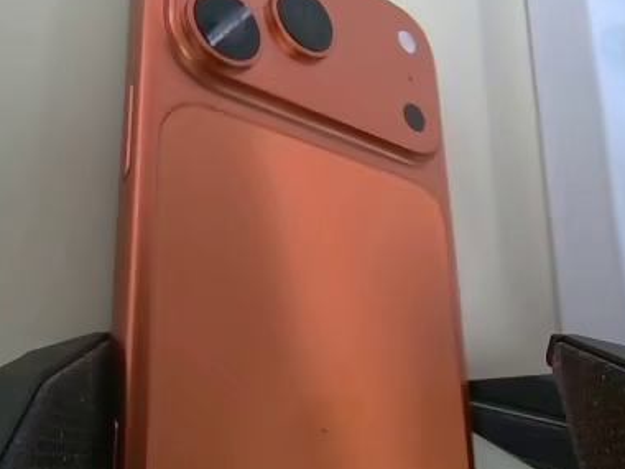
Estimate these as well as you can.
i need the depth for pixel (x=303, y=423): Roughly 0.104 metres
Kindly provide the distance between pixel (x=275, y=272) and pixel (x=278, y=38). Roughly 0.045 metres
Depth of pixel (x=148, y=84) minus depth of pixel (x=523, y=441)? Roughly -0.028 metres
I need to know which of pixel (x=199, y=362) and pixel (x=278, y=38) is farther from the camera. Pixel (x=278, y=38)
